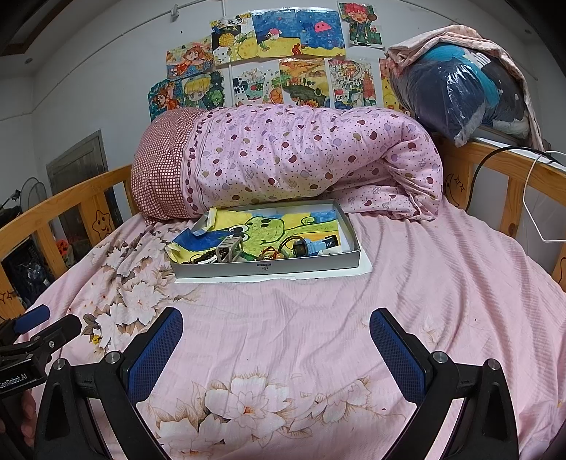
[request] Estimate the distance that separates the surface at column 410, row 143 and the surface at column 331, row 78. (Unit: centimetres) Answer in JSON.
[reply] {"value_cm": 87.5}
[request] what is distance of the surface at column 171, row 414 to the camera
(Unit: centimetres) Answer in JSON.
[reply] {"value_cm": 15.2}
[request] How far is the surface at column 171, row 414 located from the surface at column 162, row 309, in centimetres? Answer in JSON.
[reply] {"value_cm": 18.4}
[request] Need depth of the surface at column 162, row 309 from the camera. (Unit: centimetres) Answer in JSON.
[reply] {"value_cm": 30.5}
[request] What distance separates the surface at column 421, row 306 from the camera, in centimetres? Answer in JSON.
[reply] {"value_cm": 24.8}
[request] What depth does the camera see the surface at column 331, row 78 at, in centimetres? Answer in JSON.
[reply] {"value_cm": 102.8}
[request] Need depth of the surface at column 146, row 379 from the camera. (Unit: centimetres) Answer in JSON.
[reply] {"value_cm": 5.9}
